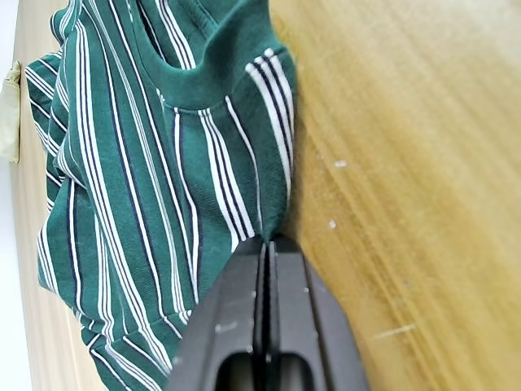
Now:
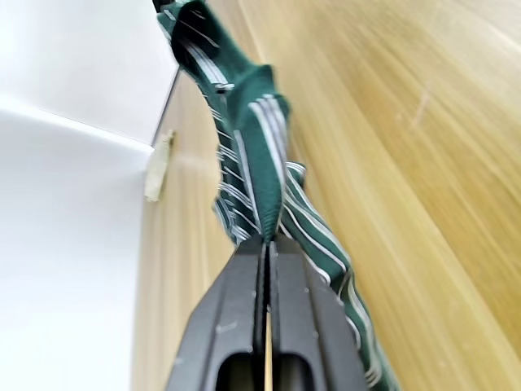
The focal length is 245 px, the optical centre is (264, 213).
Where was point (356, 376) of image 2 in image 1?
on the gripper
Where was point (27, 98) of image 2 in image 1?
out of view
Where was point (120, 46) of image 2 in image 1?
out of view
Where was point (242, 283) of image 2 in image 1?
on the gripper
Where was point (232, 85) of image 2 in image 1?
moved
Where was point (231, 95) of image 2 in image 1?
moved
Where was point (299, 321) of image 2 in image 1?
on the gripper
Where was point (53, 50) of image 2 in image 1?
out of view
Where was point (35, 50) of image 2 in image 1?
out of view
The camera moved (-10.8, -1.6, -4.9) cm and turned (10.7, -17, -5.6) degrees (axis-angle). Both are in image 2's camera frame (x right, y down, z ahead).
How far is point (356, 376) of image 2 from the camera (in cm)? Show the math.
Match in image 1: it moves with the camera, so can't triangulate
Estimated depth ≈ 4.9 cm
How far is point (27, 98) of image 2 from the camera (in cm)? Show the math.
Match in image 1: out of view, so can't triangulate
Estimated depth ≈ 78.4 cm
